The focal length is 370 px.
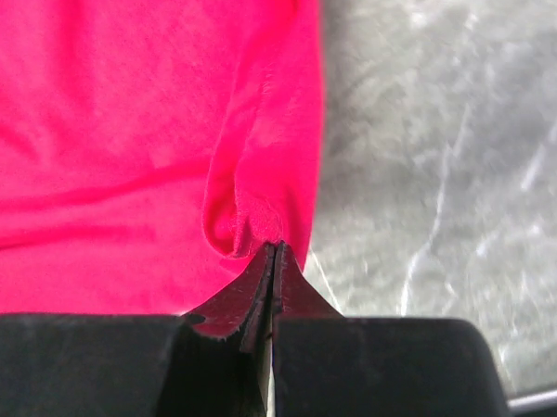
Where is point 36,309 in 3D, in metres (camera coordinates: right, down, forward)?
(-0.153, 0.064, 0.234)

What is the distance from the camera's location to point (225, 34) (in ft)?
0.606

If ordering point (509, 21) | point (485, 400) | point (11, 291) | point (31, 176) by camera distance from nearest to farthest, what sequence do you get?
point (485, 400), point (509, 21), point (31, 176), point (11, 291)

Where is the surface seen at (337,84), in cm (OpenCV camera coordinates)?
(3.1, -6.5, 18.9)

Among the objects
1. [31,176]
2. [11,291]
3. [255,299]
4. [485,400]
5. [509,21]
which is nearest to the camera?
[485,400]

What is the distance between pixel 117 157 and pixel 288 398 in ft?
0.667

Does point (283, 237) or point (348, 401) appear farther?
point (283, 237)

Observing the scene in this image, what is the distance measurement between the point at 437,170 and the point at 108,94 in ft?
0.604

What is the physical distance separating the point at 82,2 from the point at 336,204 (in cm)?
16.9

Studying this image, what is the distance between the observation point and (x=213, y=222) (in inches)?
8.11

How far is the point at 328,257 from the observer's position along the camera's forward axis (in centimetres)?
21.8

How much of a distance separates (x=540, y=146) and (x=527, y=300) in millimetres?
94

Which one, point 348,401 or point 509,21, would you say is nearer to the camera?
point 348,401

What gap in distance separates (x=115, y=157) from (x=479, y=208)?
0.678 ft

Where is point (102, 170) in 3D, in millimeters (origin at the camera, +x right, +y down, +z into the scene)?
(-99, -22, 208)

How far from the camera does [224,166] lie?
0.653ft

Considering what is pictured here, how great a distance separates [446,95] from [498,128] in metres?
0.034

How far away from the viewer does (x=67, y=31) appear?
19.0 centimetres

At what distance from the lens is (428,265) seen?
8.43 inches

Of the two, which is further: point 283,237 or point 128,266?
point 128,266

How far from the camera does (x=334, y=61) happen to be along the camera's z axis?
0.186m

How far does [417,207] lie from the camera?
204 millimetres

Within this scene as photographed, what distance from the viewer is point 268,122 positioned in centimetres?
18.9
